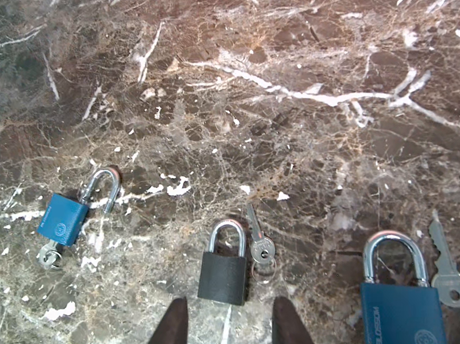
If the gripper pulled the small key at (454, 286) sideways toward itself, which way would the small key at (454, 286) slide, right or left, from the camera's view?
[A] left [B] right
[A] left
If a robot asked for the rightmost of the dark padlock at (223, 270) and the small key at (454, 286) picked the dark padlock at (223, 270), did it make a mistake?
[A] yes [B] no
[A] yes
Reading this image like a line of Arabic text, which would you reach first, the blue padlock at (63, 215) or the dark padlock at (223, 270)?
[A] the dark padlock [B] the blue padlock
[A] the dark padlock
